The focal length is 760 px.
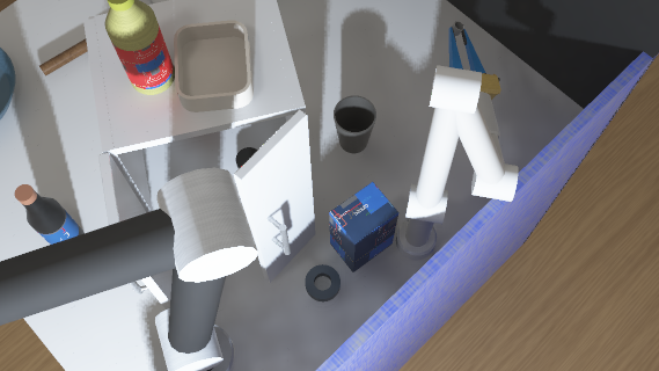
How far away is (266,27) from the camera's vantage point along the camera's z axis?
3.464ft

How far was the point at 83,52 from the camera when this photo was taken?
1.587m

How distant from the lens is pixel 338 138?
58.35 inches

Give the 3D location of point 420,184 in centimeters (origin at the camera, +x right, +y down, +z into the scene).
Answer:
(14.3, -0.1, 119.3)

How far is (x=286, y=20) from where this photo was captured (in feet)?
5.343

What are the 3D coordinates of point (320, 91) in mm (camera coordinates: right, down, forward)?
(-19, -194, 1560)

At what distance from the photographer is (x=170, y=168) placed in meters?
1.224

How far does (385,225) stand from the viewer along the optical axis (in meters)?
1.285

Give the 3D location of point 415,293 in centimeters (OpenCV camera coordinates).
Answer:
(12.9, 16.3, 115.1)

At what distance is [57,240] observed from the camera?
1353 millimetres

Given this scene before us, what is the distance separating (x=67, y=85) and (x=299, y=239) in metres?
0.610

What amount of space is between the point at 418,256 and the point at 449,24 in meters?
0.531

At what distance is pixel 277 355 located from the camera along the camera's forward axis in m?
1.350

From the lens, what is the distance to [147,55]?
3.062 ft
